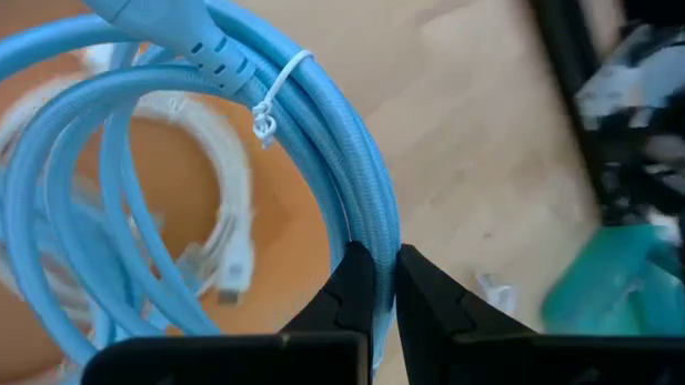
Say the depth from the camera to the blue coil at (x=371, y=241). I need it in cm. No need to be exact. 10 centimetres or so.
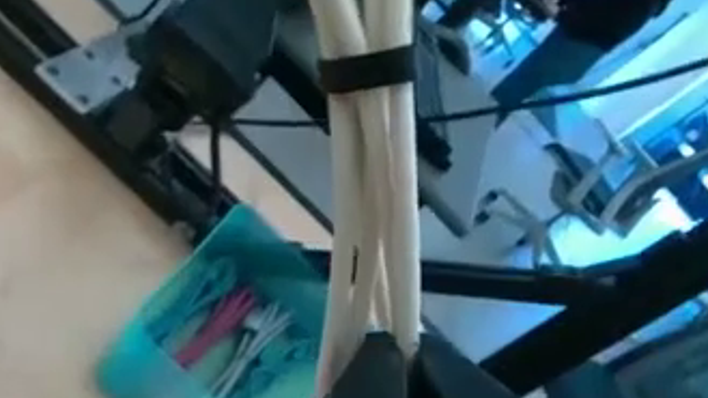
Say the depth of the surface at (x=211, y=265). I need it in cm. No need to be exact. 55 centimetres or so.
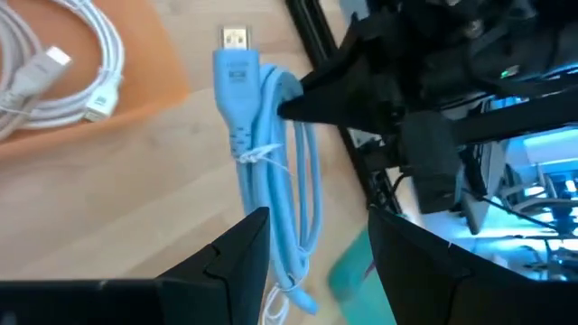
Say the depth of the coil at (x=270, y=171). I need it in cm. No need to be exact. 14 centimetres or so.
